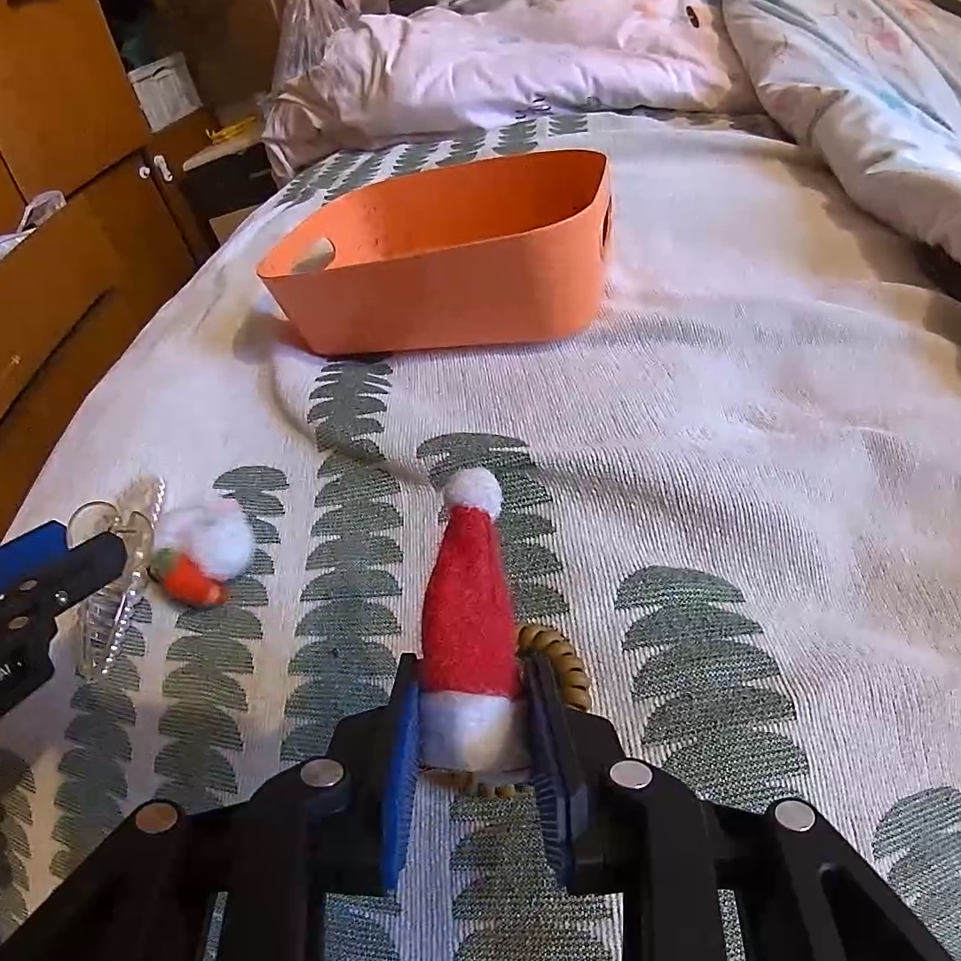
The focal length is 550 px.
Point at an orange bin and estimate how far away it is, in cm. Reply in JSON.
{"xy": [489, 249], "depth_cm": 21.9}
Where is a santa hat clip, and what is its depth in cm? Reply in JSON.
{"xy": [469, 674], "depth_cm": 10.9}
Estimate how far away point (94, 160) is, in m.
0.84
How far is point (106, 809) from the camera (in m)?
0.17
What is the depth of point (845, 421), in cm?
19.9
